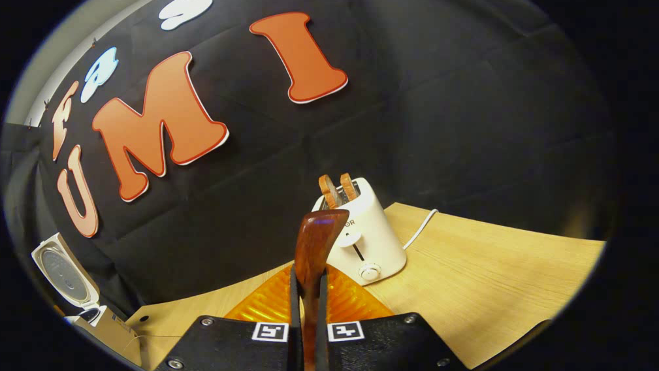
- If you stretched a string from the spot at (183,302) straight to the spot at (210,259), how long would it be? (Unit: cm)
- The straight-line distance between the spot at (183,302) and the spot at (210,259) is 24.2 cm.
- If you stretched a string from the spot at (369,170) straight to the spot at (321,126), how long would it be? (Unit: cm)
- The straight-line distance between the spot at (369,170) and the spot at (321,126) is 17.9 cm.
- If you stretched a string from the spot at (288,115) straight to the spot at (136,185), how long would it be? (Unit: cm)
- The straight-line distance between the spot at (288,115) and the spot at (136,185) is 44.2 cm.
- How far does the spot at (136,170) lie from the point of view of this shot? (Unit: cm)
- Looking through the camera, the spot at (136,170) is about 35.5 cm away.
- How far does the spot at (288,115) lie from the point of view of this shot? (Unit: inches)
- Seen from the camera, the spot at (288,115) lies at a depth of 17.4 in.
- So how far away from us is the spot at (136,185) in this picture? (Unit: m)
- The spot at (136,185) sits 0.360 m from the camera.
